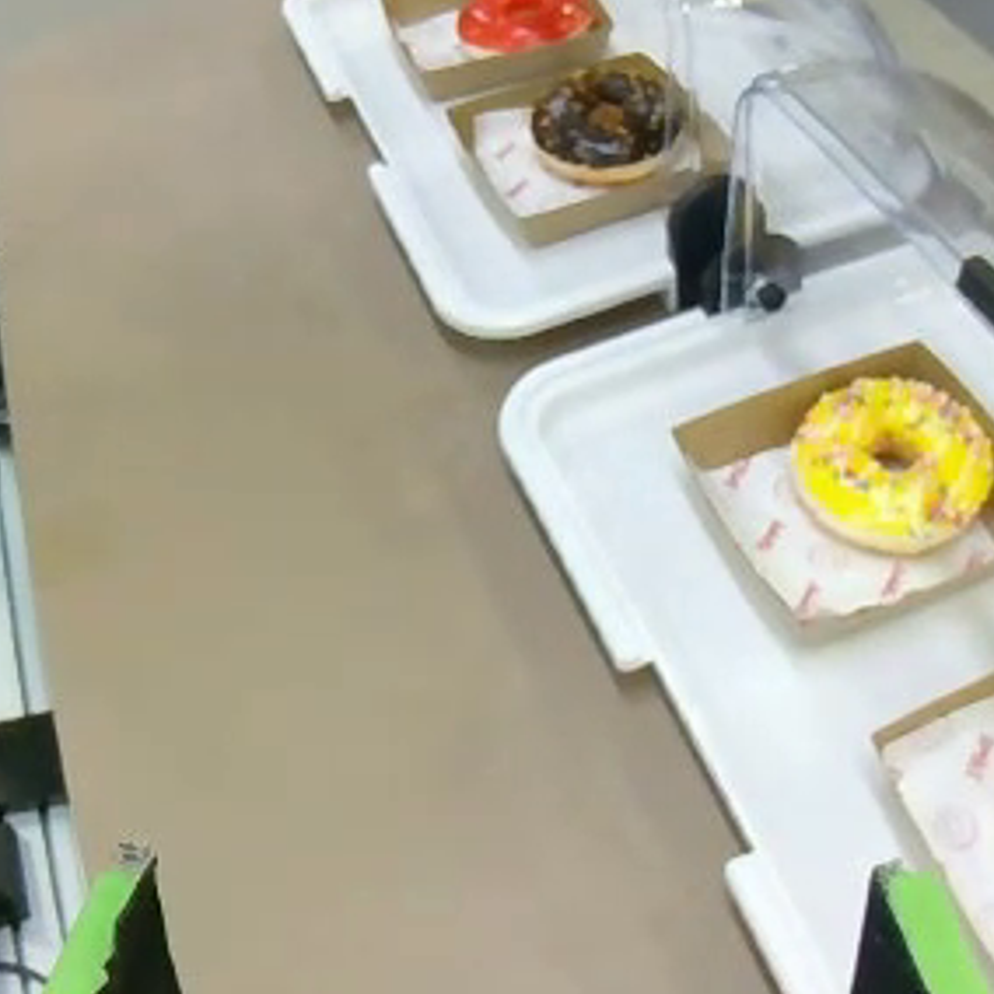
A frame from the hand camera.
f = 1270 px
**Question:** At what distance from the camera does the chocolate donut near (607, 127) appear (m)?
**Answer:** I'd estimate 0.752m.

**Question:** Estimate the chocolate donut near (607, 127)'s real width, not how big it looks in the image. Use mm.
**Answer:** Something like 87mm.

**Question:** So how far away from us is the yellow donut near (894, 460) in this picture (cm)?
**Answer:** 57.2cm, roughly.

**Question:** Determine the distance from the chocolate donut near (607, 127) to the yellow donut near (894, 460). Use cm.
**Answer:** 30.5cm

